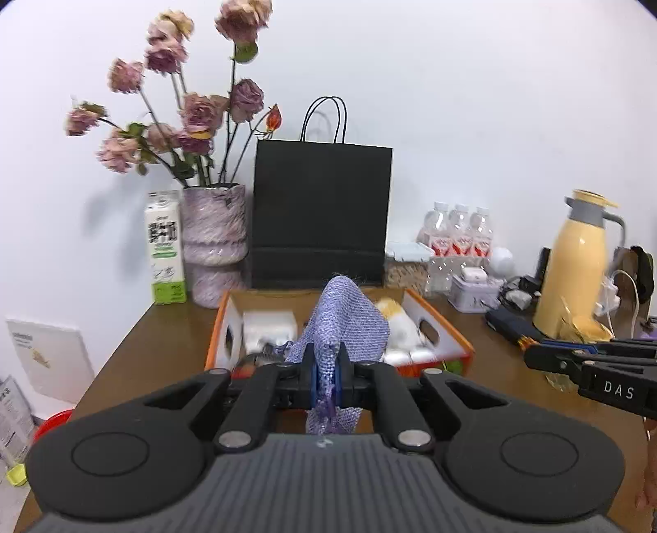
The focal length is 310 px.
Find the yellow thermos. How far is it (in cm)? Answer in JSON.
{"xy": [575, 262], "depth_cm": 45.0}
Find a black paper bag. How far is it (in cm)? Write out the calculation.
Pixel: (322, 213)
Edges: (253, 190), (389, 199)
Apparent size = √((389 − 253)² + (199 − 190)²) = 136 px
Actual size ≈ 24.7 cm
Distance = focal length × actual size ÷ apparent size = 310 × 24.7 ÷ 136 = 56.3 cm
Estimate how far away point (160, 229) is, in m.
0.534
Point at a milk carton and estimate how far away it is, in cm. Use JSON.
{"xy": [166, 245], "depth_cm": 54.7}
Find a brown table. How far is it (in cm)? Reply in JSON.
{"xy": [164, 340], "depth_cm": 45.5}
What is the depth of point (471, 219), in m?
0.683
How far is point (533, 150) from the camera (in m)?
0.645
